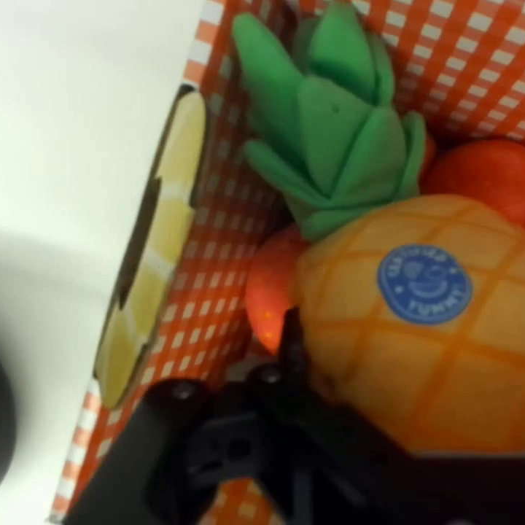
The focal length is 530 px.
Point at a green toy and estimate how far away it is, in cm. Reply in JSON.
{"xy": [334, 152], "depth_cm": 14.4}
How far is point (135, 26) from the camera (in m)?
0.23
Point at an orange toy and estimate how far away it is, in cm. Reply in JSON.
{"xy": [493, 172], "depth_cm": 18.1}
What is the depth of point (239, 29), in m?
0.14
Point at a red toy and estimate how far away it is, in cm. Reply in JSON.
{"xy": [269, 301], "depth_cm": 18.8}
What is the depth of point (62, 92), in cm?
23.1
